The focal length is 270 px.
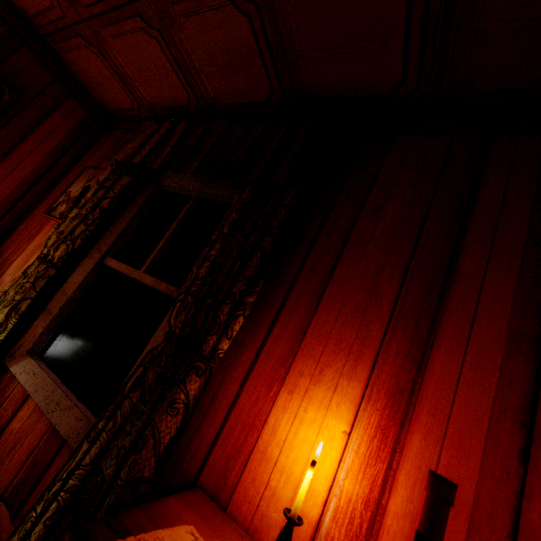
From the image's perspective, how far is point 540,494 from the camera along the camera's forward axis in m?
0.74

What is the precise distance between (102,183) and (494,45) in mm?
2511

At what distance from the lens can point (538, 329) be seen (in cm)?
92

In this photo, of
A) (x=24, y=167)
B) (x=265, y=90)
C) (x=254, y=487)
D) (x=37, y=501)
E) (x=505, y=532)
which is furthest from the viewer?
(x=24, y=167)

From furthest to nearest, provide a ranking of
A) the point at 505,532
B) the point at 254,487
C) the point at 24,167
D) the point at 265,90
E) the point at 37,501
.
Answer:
the point at 24,167, the point at 265,90, the point at 37,501, the point at 254,487, the point at 505,532

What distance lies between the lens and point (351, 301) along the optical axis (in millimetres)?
1184

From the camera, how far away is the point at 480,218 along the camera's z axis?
117 cm

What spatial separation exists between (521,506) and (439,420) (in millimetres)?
253

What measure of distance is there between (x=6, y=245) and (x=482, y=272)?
3.68 metres

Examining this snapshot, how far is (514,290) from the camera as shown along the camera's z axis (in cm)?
100

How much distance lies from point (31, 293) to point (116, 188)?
91cm

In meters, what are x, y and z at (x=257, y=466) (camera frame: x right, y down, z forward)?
(-0.05, 0.73, 1.00)

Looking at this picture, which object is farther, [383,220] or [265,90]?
[265,90]

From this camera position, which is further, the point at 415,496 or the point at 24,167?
the point at 24,167

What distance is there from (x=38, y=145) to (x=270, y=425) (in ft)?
11.2

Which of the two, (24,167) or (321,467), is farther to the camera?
(24,167)

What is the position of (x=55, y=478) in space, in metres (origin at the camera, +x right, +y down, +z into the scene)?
(-0.88, 0.85, 1.10)

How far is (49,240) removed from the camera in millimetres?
2012

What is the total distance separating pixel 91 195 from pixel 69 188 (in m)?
0.84

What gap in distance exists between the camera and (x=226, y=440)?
1083 mm

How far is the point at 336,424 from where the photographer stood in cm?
98

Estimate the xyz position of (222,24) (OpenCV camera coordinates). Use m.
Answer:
(-0.29, -1.48, 1.62)

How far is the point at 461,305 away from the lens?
3.38ft
